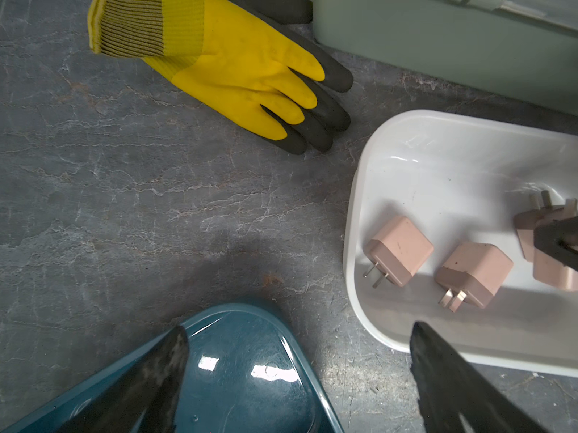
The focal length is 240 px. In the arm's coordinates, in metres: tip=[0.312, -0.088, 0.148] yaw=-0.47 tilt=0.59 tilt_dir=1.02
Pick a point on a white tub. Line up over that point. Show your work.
White tub: at (472, 128)
Where the gripper would land: (286, 285)
Offset right in the picture ≈ 0.135 m
Offset up in the picture ≈ 0.117 m
Picture right, in the arm's axes = (cos(yaw), sin(yaw)) = (cos(-0.47), sin(-0.47)) = (0.892, -0.453)
Picture up, in the arm's axes = (-sin(yaw), cos(yaw)) = (0.453, 0.892)
Move = offset right · picture right + offset up · picture up = 0.135 · (0.892, -0.453) + 0.117 · (0.453, 0.892) = (0.173, 0.043) m
New position = tip + move = (0.312, -0.088) + (0.173, 0.043) = (0.485, -0.045) m
Distance to move = √(0.173² + 0.043²) = 0.178 m
Lined up before moving (within 0.02 m)? 0.178 ≥ 0.02, so no
